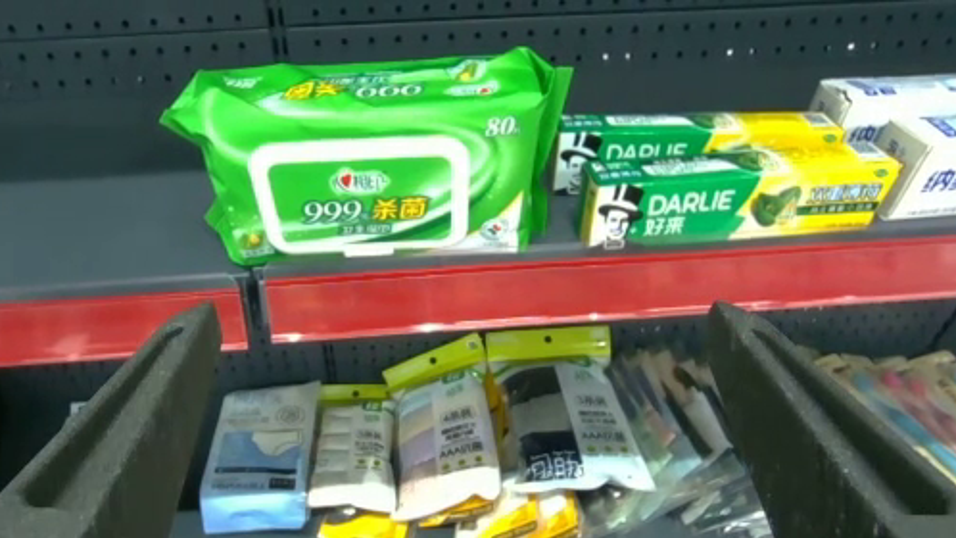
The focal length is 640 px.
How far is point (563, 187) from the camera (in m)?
0.43
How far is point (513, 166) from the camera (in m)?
0.34
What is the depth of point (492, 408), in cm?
77.4
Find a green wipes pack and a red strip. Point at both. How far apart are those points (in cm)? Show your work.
Green wipes pack: at (377, 156), depth ≈ 32.4 cm
Red strip: at (586, 289), depth ≈ 40.0 cm
Gap across the image ≈ 14.1 cm
Depth gap = 40.0 - 32.4 = 7.6 cm
Total distance = √(gap across the image² + depth gap²) = √(14.1² + 7.6²) = 16.0 cm
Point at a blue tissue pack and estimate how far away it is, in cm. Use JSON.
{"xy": [252, 487], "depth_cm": 71.8}
